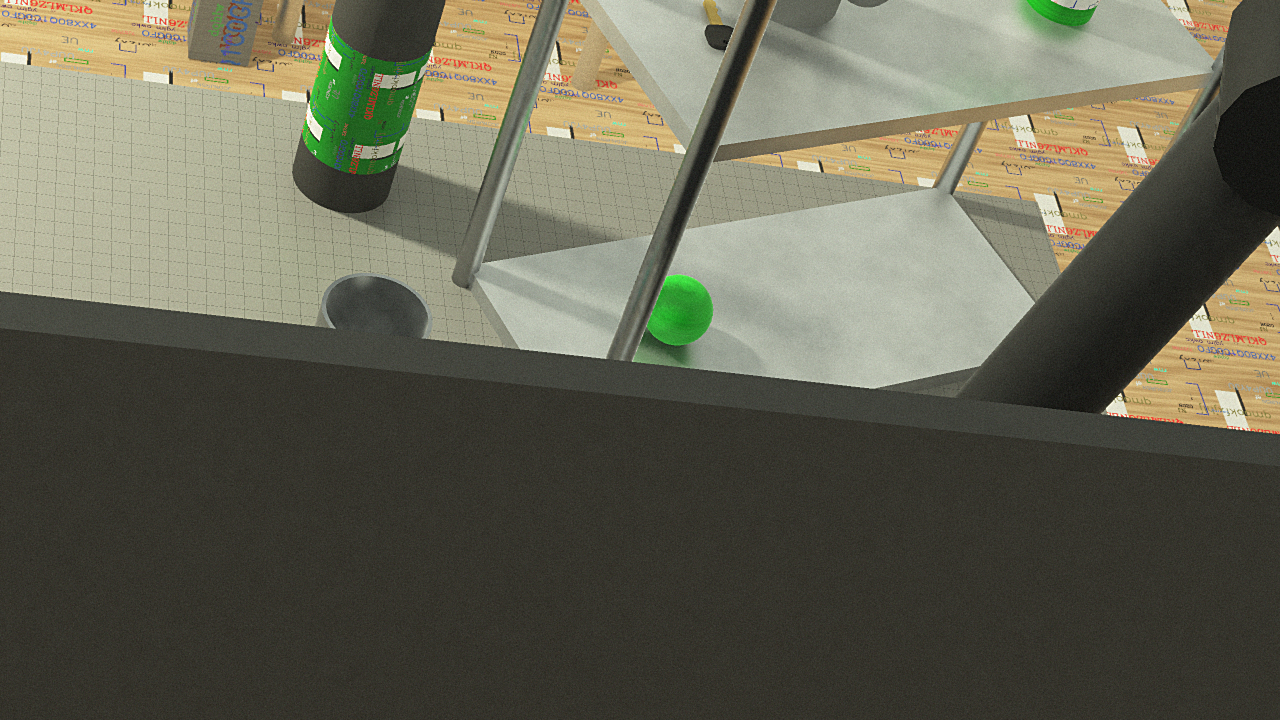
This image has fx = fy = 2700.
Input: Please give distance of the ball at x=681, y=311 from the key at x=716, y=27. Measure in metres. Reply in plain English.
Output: That's roughly 0.25 metres.
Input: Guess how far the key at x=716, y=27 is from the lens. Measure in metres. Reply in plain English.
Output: 1.80 metres, roughly.
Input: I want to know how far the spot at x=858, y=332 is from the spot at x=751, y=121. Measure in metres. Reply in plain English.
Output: Somewhere around 0.37 metres.
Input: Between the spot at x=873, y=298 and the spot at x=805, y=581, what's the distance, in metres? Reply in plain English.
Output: ~0.93 metres
